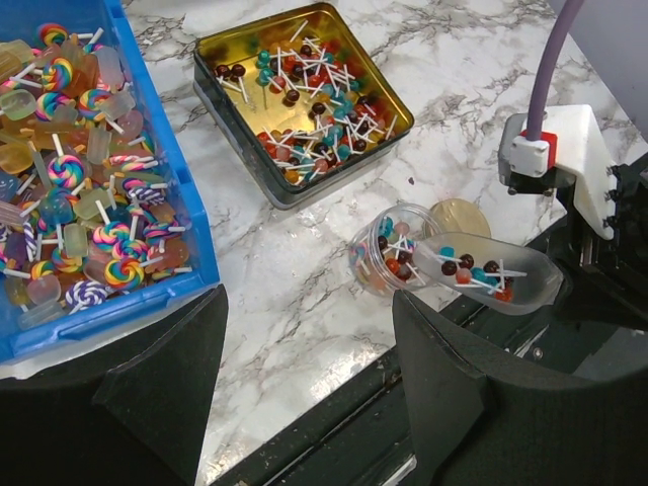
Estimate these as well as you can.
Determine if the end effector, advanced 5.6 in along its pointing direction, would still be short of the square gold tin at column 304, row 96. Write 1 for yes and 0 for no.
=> 1
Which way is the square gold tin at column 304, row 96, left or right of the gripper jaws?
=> Left.
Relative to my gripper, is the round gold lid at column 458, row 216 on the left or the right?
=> Right.
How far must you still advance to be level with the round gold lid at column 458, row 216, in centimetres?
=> 24.3 cm.
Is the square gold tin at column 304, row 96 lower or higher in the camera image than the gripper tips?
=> Higher.
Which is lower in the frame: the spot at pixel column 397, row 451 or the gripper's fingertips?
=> The spot at pixel column 397, row 451.
